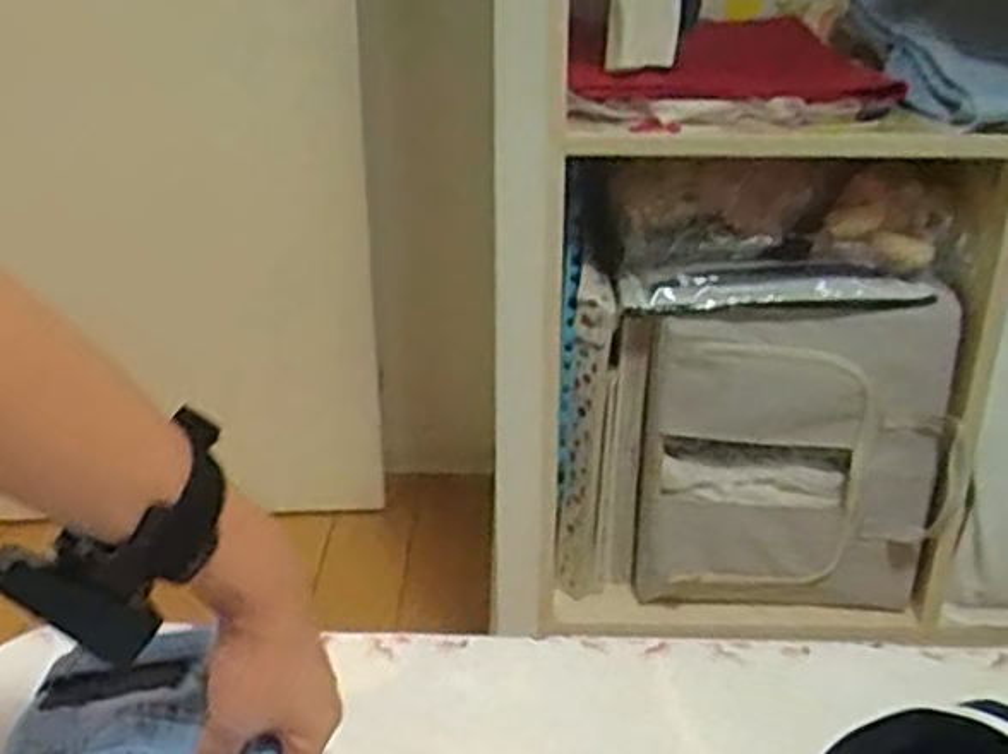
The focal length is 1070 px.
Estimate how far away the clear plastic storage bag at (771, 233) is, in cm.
117.0
